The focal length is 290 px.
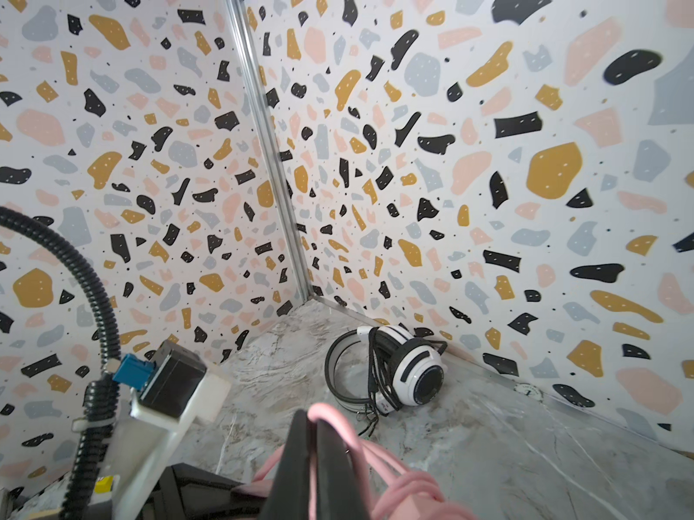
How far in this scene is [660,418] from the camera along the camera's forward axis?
0.435 metres

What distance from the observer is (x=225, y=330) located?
2.440 feet

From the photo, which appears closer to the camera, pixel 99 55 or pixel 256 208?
pixel 99 55

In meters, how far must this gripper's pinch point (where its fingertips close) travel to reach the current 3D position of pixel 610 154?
0.436

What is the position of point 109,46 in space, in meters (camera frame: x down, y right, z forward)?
(-0.374, -0.442, 0.493)

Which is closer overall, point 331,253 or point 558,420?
point 558,420

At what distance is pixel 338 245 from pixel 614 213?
1.608 ft

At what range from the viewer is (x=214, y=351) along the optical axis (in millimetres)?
728

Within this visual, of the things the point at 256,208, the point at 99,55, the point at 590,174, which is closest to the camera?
the point at 590,174

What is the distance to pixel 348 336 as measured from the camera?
0.605m

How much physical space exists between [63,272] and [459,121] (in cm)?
72.5

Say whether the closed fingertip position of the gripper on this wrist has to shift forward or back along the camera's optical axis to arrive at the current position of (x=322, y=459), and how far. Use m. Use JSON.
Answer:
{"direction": "back", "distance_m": 0.023}

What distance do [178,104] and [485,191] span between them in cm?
61.8

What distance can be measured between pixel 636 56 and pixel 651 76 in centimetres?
2.2

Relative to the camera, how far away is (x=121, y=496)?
150 mm

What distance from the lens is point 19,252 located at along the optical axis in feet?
1.455

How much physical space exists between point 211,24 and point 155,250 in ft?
1.573

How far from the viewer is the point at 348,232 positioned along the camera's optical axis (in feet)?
2.276

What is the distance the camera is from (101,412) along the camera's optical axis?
14.0 centimetres

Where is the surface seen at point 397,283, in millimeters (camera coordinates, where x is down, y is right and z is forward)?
(48, 105, 654)

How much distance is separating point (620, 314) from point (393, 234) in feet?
1.105

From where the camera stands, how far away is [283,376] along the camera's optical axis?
611 millimetres

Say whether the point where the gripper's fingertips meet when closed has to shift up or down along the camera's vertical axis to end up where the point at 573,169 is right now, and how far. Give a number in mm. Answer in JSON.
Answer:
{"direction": "up", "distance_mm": 153}

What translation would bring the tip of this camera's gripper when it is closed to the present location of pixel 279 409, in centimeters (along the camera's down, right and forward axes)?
(21.4, -11.6, 44.7)

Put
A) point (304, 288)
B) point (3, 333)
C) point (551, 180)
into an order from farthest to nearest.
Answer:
point (304, 288), point (3, 333), point (551, 180)

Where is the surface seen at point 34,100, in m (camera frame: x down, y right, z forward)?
(-0.253, -0.529, 0.433)

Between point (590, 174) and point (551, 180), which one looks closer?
point (590, 174)
